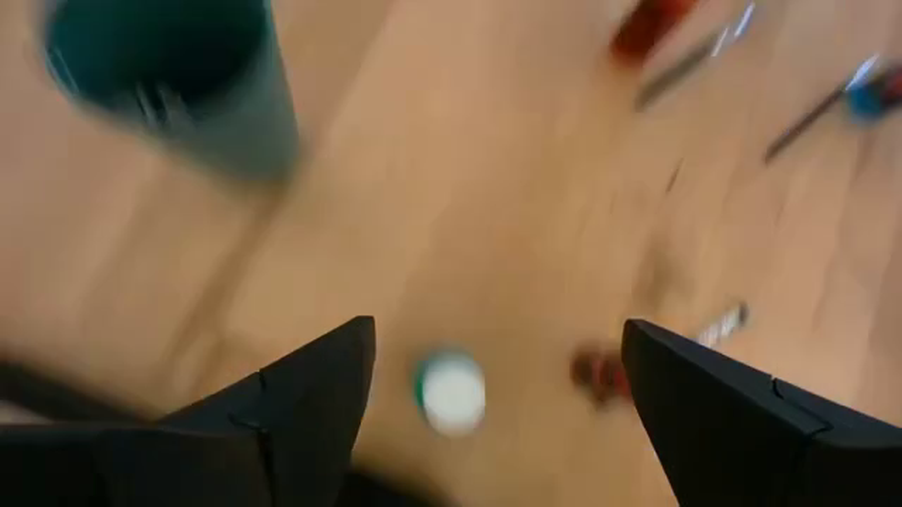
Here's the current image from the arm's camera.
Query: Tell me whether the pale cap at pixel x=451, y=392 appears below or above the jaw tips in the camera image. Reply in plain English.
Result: The pale cap at pixel x=451, y=392 appears below the jaw tips in the camera image.
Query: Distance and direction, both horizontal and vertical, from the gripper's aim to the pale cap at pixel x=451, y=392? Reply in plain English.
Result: 1.2 centimetres to the left and 6.3 centimetres down should do it.
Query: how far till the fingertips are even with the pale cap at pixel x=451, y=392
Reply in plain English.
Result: 6.4 centimetres in the pointing direction.
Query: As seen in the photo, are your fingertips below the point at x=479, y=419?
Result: No.
